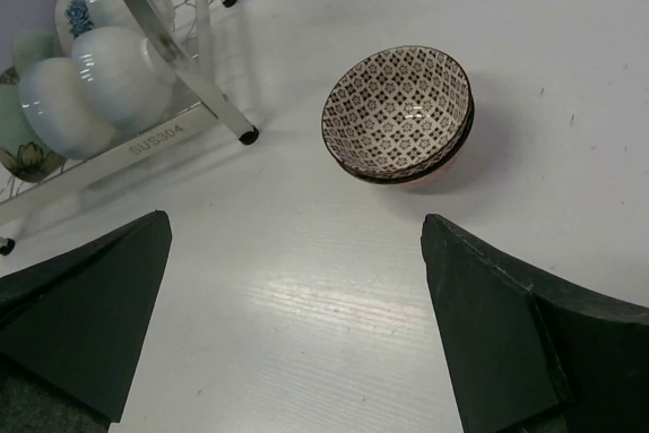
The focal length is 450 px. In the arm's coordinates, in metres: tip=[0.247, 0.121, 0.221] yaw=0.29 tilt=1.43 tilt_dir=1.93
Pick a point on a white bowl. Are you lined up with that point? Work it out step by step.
White bowl: at (57, 107)
Going straight down, the gripper lands at: (437, 337)
Offset right in the picture ≈ -0.324 m
Offset up in the picture ≈ 0.224 m
Picture right, in the arm's axes = (cos(yaw), sin(yaw)) = (cos(0.29), sin(0.29)) = (0.958, 0.286)
Picture up, in the arm's axes = (-sin(yaw), cos(yaw)) = (-0.286, 0.958)
Move = offset right × picture right + offset up × picture up = -0.324 × (0.958, 0.286) + 0.224 × (-0.286, 0.958) = (-0.374, 0.122) m
New position = tip + move = (0.247, 0.121) + (-0.374, 0.122) = (-0.127, 0.243) m
Distance to move = √((-0.374)² + 0.122²) = 0.393 m
Lined up (within 0.02 m)? 0.393 ≥ 0.02, so no
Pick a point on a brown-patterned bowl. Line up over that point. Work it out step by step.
Brown-patterned bowl: at (396, 111)
Going straight down, the gripper lands at: (437, 337)
Offset right in the picture ≈ -0.003 m
Offset up in the picture ≈ 0.186 m
Picture right, in the arm's axes = (cos(yaw), sin(yaw)) = (cos(0.29), sin(0.29)) = (0.958, 0.286)
Picture up, in the arm's axes = (-sin(yaw), cos(yaw)) = (-0.286, 0.958)
Move = offset right × picture right + offset up × picture up = -0.003 × (0.958, 0.286) + 0.186 × (-0.286, 0.958) = (-0.056, 0.177) m
New position = tip + move = (0.247, 0.121) + (-0.056, 0.177) = (0.191, 0.298) m
Distance to move = √((-0.056)² + 0.177²) = 0.186 m
Lined up before the move (within 0.02 m)? 0.186 ≥ 0.02, so no
